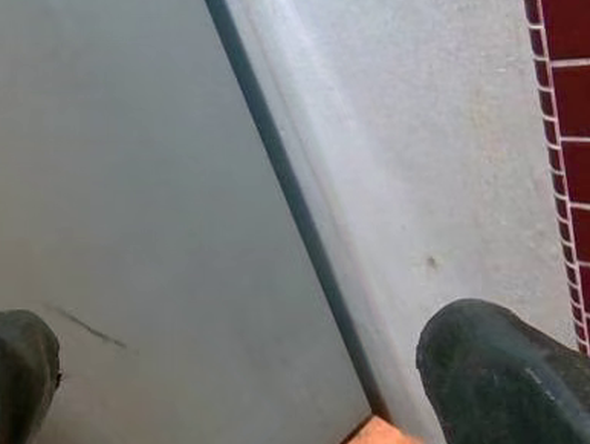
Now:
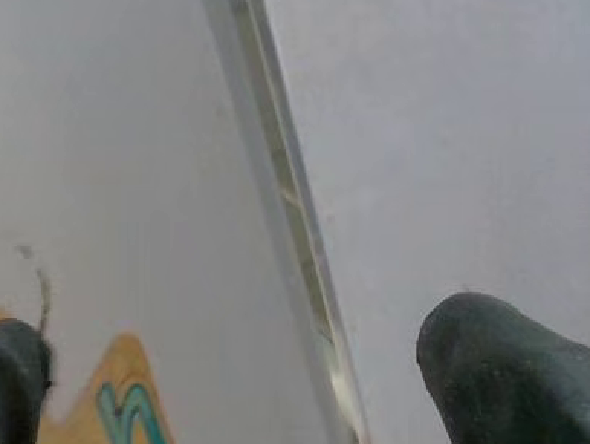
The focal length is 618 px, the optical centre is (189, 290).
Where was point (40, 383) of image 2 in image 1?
on the gripper
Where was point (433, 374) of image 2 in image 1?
on the gripper
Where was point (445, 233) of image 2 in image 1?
out of view
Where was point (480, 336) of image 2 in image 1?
on the gripper
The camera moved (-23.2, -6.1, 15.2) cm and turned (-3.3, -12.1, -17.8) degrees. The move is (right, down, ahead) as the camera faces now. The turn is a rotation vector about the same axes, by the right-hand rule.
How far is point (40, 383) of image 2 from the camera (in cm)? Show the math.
Same point in image 1: it moves with the camera, so can't triangulate
Depth ≈ 9.9 cm
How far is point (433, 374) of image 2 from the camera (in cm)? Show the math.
Same point in image 1: it moves with the camera, so can't triangulate
Depth ≈ 9.8 cm
